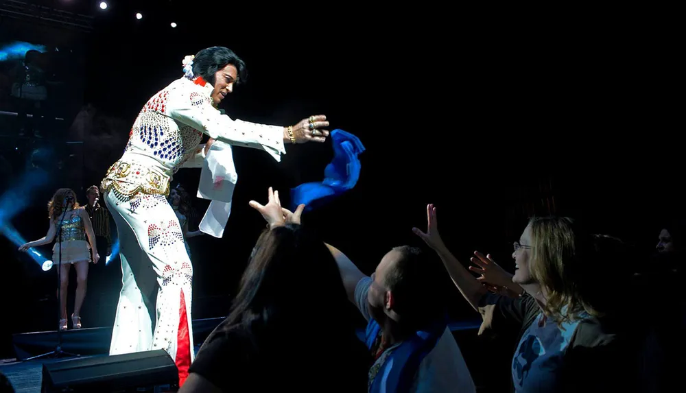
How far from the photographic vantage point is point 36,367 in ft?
12.0

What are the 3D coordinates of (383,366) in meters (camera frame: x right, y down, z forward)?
(0.10, 0.44, 1.32)

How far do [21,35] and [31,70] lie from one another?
0.43 meters

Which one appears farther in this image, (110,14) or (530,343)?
(110,14)

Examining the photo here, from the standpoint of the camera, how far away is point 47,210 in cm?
700

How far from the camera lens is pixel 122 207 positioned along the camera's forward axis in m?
2.28

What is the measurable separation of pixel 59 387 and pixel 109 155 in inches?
243

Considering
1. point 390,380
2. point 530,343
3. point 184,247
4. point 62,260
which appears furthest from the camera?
point 62,260

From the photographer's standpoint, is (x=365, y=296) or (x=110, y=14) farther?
(x=110, y=14)

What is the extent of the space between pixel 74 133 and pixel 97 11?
1604 mm

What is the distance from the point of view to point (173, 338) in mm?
2146

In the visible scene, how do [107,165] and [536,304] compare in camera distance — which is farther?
[107,165]

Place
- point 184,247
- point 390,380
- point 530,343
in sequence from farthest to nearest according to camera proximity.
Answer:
point 184,247, point 530,343, point 390,380

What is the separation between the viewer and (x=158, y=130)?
92.4 inches

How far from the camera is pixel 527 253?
1713mm

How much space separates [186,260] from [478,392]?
5.57 feet

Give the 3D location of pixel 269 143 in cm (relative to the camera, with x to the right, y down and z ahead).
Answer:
(-34, -24, 236)

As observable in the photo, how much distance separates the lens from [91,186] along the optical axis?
6598 mm

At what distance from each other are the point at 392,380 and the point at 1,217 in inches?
281

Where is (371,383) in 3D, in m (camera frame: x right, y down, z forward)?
(0.07, 0.48, 1.33)

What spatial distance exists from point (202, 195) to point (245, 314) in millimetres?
1670

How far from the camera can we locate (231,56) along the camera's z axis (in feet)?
8.36

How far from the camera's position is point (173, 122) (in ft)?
7.77
